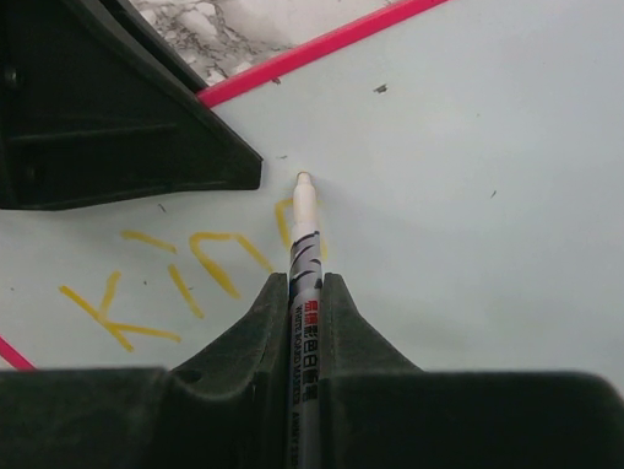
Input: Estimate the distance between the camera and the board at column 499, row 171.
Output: 192 millimeters
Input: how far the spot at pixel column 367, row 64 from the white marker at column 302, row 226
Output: 60 millimeters
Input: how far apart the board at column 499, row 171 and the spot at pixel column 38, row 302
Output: 194 millimeters
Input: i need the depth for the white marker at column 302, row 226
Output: 157 millimeters
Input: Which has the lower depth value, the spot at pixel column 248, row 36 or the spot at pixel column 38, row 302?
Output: The spot at pixel column 38, row 302
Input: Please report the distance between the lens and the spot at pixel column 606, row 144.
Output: 191 millimeters
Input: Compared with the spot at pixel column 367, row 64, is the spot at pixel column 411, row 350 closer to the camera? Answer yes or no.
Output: No
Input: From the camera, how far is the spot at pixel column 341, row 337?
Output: 97 millimeters
